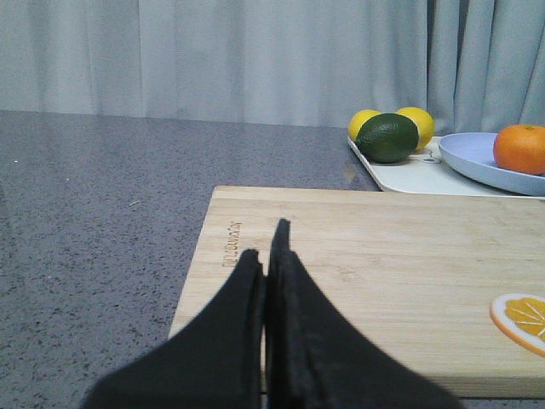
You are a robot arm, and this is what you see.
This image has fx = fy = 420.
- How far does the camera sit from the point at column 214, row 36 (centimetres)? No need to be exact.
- 72 centimetres
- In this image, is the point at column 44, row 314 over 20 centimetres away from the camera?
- Yes
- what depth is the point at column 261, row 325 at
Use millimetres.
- 102 millimetres
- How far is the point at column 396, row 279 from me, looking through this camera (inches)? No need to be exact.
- 11 inches
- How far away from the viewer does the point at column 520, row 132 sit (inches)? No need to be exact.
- 20 inches
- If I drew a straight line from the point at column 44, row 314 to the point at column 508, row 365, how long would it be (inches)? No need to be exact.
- 10 inches
